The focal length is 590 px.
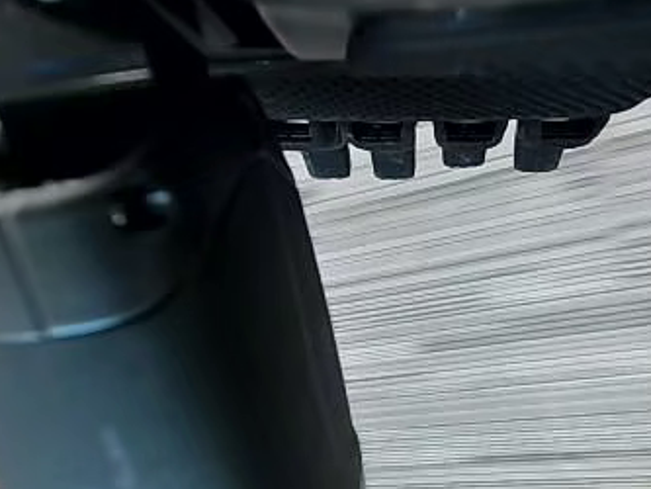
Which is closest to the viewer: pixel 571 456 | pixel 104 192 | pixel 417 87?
pixel 104 192

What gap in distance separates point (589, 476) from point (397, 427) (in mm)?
204

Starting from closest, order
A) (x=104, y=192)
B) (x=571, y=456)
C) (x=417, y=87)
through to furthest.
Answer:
(x=104, y=192)
(x=417, y=87)
(x=571, y=456)

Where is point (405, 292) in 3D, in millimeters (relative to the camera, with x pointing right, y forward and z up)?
(90, 668, -54)

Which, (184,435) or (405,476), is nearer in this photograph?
(184,435)

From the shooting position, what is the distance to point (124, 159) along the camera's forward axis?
4.8 cm

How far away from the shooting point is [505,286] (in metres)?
0.602

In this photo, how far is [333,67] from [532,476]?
544mm

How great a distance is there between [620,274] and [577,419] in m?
0.148

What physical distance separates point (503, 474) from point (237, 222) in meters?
0.557

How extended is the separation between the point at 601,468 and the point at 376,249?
13.89 inches

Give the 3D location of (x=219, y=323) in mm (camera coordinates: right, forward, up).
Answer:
(-8, 49, -6)

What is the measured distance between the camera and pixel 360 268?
71.4 cm

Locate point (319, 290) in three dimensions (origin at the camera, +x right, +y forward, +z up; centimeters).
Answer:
(-0.1, 6.7, -0.5)

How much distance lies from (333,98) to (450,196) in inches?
24.64

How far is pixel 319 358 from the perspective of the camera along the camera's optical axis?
2.40 inches

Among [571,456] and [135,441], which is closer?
[135,441]

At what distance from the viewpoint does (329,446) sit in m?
0.060

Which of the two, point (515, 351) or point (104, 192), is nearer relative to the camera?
point (104, 192)

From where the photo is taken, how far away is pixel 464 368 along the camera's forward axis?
1.950 feet

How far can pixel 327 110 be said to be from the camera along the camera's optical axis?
0.078 metres

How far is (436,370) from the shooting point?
0.610 m

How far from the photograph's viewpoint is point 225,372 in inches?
1.95
